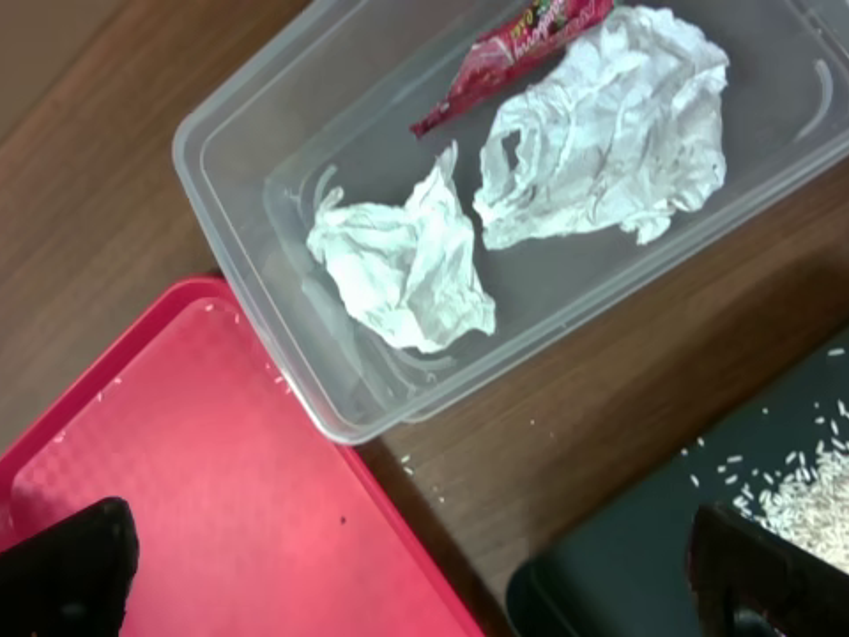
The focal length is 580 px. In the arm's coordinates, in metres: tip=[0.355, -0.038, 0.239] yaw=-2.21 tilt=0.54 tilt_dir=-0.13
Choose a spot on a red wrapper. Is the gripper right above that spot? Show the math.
Red wrapper: at (508, 52)
Spot straight below the gripper: (533, 394)
Error right in the picture ≈ -0.011 m
Error up in the picture ≈ 0.191 m
Picture right, in the arm's axes = (cos(yaw), sin(yaw)) = (cos(-2.21), sin(-2.21)) = (-0.597, -0.803)
Picture up, in the arm's axes = (-sin(yaw), cos(yaw)) = (0.803, -0.597)
Move = error right × picture right + error up × picture up = -0.011 × (-0.597, -0.803) + 0.191 × (0.803, -0.597) = (0.160, -0.105) m
Goal = tip + move = (0.355, -0.038) + (0.160, -0.105) = (0.515, -0.143) m
Distance to move = √(0.160² + (-0.105)²) = 0.191 m
Lined up (within 0.02 m)? 0.191 ≥ 0.02, so no
